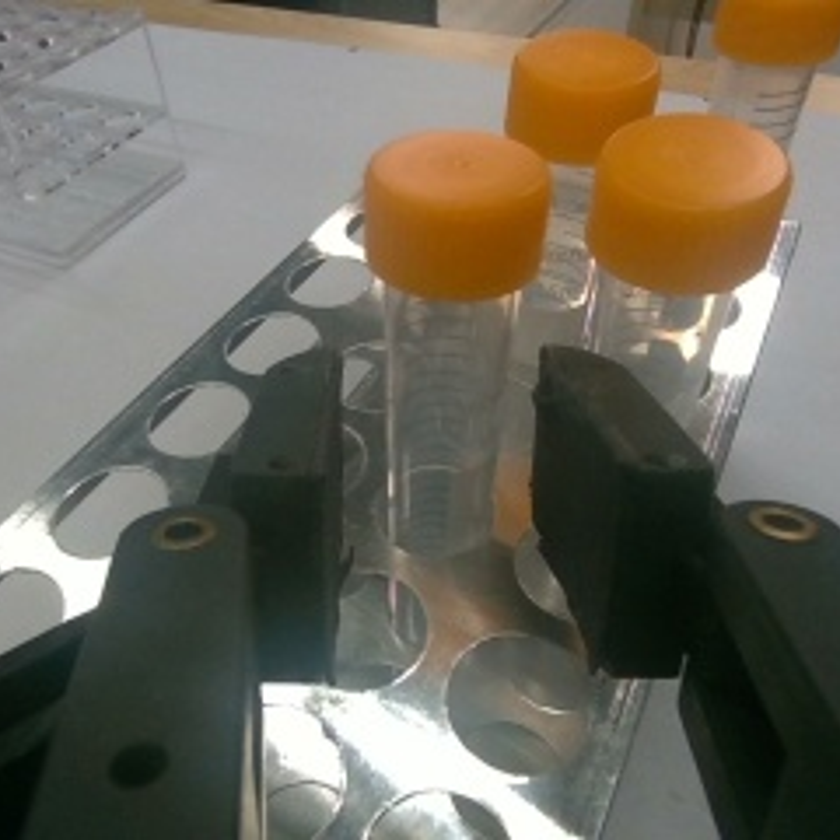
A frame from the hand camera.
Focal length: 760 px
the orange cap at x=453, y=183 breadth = 20 millimetres.
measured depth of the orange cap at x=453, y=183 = 81 millimetres.
